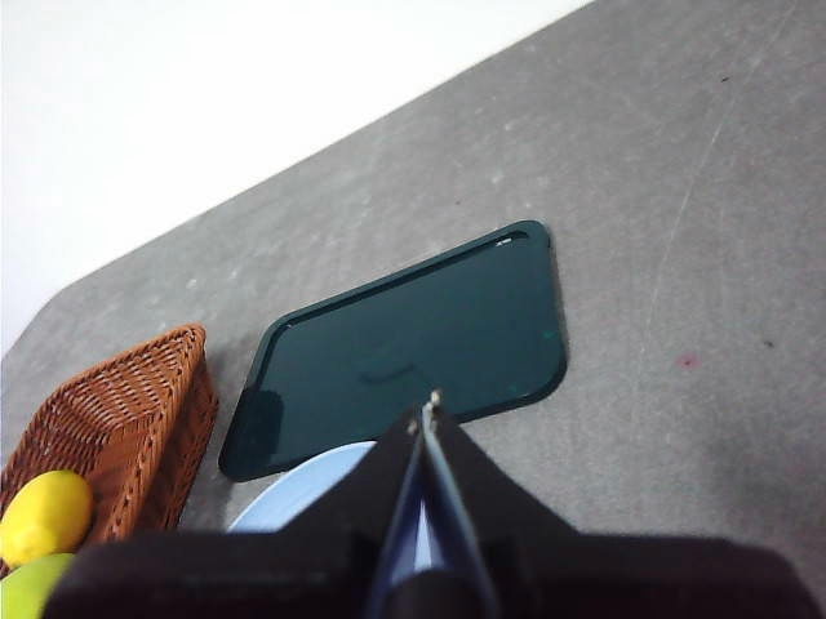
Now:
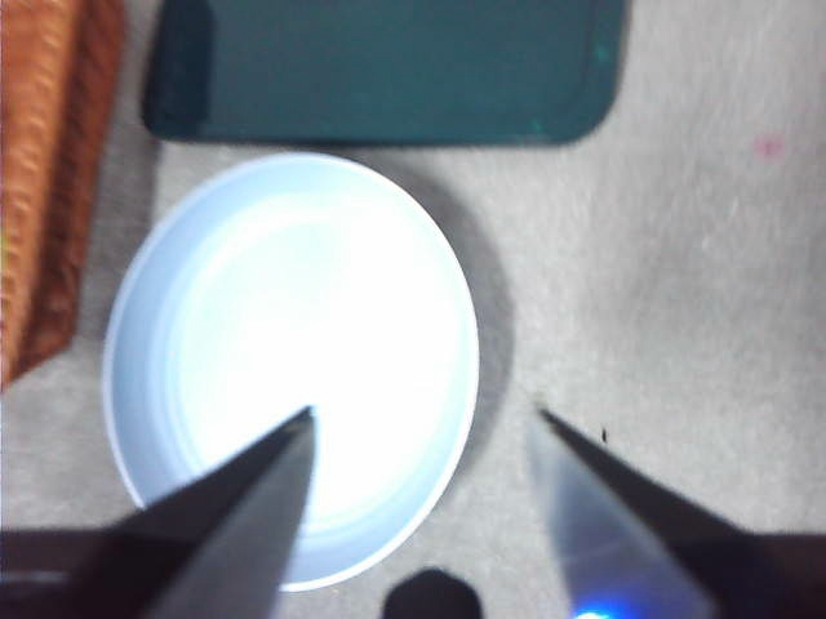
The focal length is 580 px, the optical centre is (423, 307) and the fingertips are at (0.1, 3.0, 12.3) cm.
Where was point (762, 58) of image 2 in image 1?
[660, 313]
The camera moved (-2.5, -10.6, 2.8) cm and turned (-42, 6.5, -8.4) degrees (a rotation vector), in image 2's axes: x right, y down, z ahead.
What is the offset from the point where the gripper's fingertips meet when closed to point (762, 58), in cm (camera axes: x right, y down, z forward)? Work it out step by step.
In image 1: (660, 313)
Lens distortion: small
Corrected for the turn = (660, 313) rotated by (42, -6.5, 8.4) degrees = (673, -144)
Shift in y = -144 - 58 = -202 px
Pixels from centre = -144 - 307 = -451 px
Depth = (focal length * move down - pixels from centre * move ahead) / shift = (580 * (-10.6) - (-451) * 2.8) / (-202) = (-6148 - (-1262.8)) / (-202) = -4885.2 / (-202) = 24.2 cm
Right of the camera = (x - centre x) * depth / focal length = (762 - 423) * 24.2 / 580 = 14.1 cm
Down from the camera = (y - centre y) * depth / focal length = (58 - 307) * 24.2 / 580 = -10.4 cm
From the fingertips = (right, down, depth) - fingertips = (14.1, -10.4, 24.2) - (0.1, 3.0, 12.3) = (14.0, -13.4, 11.9) cm
Between the fingers? no
